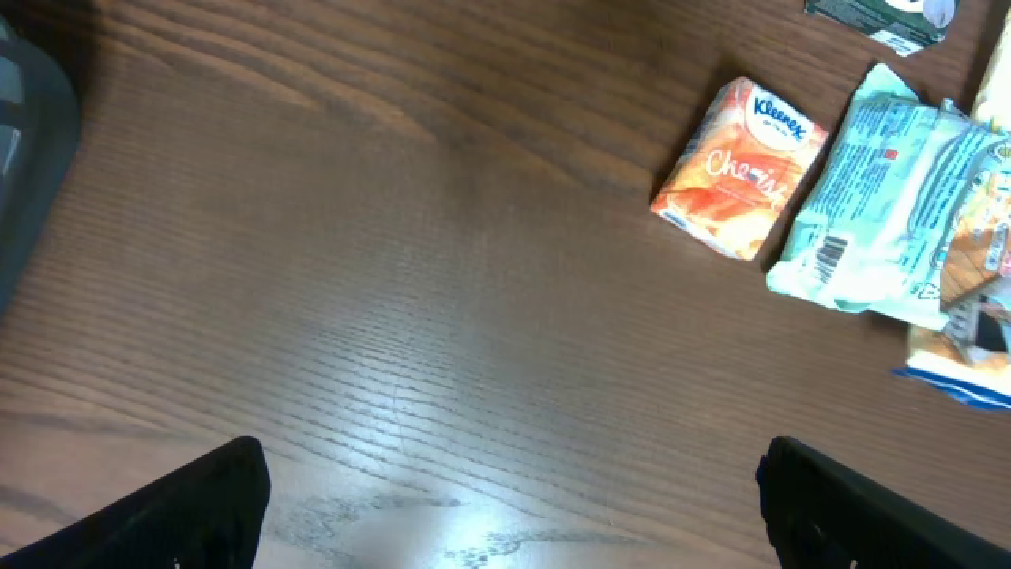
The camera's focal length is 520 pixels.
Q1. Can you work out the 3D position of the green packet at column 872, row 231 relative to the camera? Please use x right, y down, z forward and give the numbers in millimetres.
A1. (171, -26, 239)

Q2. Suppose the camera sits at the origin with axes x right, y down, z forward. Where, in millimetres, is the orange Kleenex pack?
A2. (115, -66, 239)

